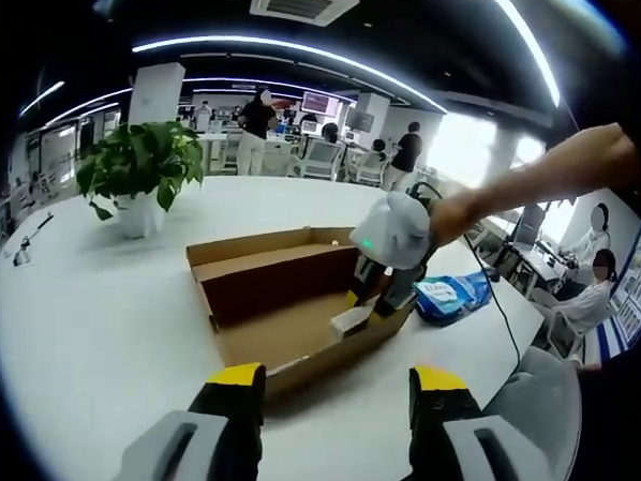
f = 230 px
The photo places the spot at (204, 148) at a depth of 254.7 cm.
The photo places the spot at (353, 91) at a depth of 520.5 cm.
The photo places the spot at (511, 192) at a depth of 19.6 cm.
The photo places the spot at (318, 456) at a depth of 16.4 cm.
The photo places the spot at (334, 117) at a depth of 311.4 cm.
